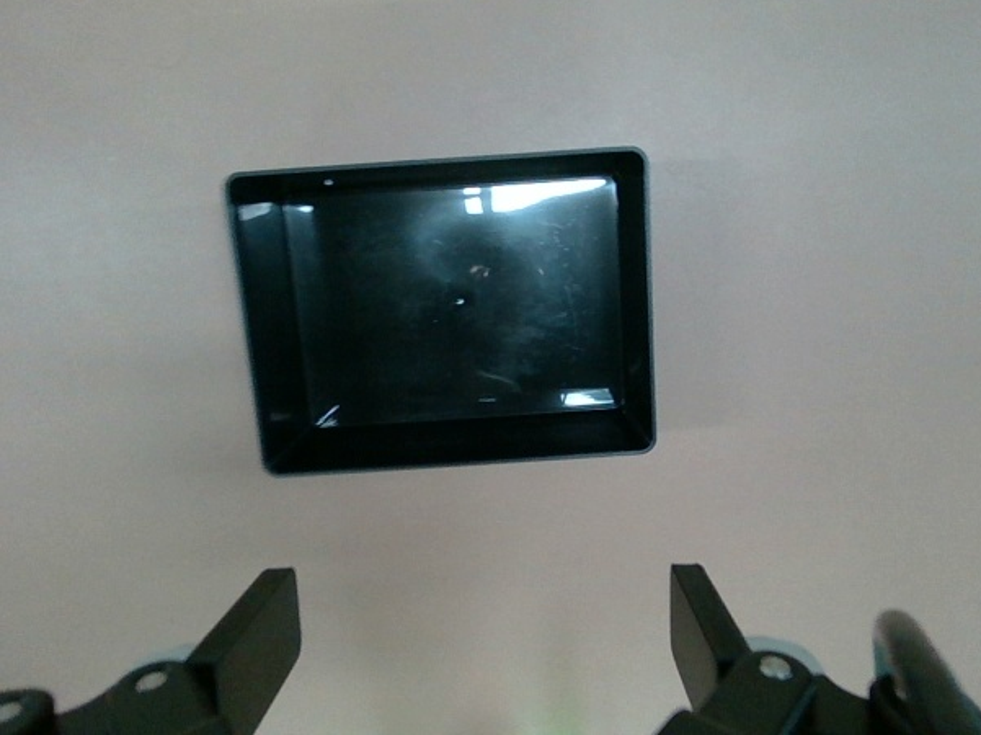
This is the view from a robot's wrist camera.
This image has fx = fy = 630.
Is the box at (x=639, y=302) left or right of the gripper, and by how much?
11.0 centimetres right.

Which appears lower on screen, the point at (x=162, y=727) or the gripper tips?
In the photo, the point at (x=162, y=727) appears lower than the gripper tips.

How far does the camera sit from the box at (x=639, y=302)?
The camera is 53.7 centimetres from the box at (x=639, y=302).

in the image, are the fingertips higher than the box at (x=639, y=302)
No.

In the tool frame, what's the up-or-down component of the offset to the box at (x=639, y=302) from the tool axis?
Looks like 5.2 centimetres up.

